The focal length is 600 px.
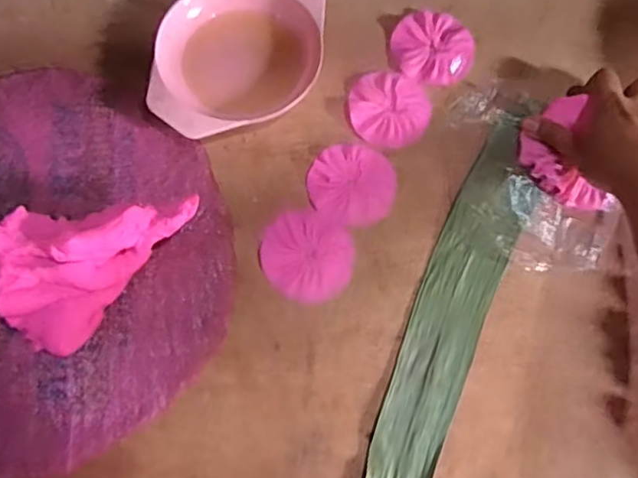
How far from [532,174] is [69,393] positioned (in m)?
0.42

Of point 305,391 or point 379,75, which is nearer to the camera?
point 305,391

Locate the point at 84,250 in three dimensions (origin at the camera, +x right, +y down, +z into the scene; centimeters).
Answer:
(-17.1, 0.8, 42.9)

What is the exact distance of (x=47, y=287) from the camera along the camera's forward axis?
429 mm

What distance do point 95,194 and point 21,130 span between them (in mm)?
94

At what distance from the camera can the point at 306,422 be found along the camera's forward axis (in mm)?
472

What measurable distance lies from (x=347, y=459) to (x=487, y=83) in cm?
35.2

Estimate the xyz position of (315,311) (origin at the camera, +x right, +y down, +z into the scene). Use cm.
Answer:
(-0.4, 5.7, 49.3)

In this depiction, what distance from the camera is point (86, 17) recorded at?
21.77 inches

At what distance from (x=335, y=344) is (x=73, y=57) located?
14.07 inches

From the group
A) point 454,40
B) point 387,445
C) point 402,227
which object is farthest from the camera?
point 454,40

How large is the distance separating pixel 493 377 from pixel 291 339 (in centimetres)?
16.1

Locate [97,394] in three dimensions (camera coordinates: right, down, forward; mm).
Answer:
(-168, 117, 457)

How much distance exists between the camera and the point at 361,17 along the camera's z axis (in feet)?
1.88

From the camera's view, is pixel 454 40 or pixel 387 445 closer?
pixel 387 445

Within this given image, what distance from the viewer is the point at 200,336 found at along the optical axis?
0.48 meters

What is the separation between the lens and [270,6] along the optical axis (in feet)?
1.76

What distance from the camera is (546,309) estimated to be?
1.706 ft

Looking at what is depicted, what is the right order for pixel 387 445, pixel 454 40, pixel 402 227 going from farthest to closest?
pixel 454 40, pixel 402 227, pixel 387 445

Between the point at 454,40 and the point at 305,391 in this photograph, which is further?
the point at 454,40

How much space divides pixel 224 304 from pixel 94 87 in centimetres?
23.6

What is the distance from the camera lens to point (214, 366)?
471 mm

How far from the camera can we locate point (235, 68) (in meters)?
0.54
